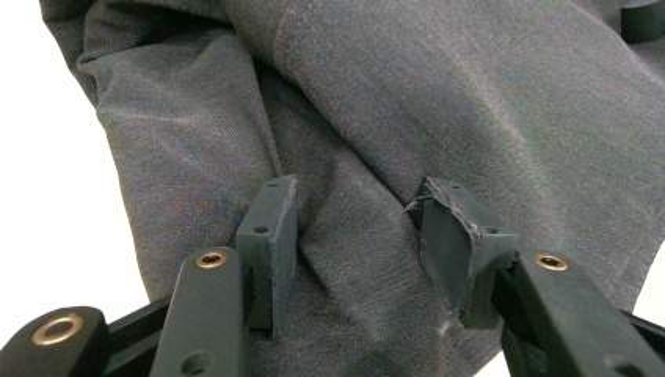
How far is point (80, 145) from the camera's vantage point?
0.435ft

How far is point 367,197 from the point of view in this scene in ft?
0.313

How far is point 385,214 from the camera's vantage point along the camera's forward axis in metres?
0.094

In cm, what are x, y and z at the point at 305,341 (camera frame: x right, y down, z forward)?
(-0.7, 3.9, 8.7)

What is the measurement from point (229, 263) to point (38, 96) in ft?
0.443

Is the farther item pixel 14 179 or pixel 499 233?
pixel 14 179

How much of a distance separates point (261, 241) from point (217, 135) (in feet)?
0.131

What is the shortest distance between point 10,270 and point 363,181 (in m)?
0.114

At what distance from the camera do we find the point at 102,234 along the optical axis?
4.69 inches

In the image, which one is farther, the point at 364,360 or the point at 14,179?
the point at 14,179

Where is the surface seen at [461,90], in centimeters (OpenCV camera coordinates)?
(3.8, -2.9, 9.9)

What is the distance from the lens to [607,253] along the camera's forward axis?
0.391 feet

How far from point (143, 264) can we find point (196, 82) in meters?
0.058

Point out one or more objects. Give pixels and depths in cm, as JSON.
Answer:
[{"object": "dark grey garment", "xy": [408, 118], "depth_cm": 9.6}]

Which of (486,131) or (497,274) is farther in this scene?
(486,131)

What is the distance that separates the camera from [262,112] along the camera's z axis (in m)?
0.105

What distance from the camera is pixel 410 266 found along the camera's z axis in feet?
0.303

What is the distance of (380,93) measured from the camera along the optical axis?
95mm
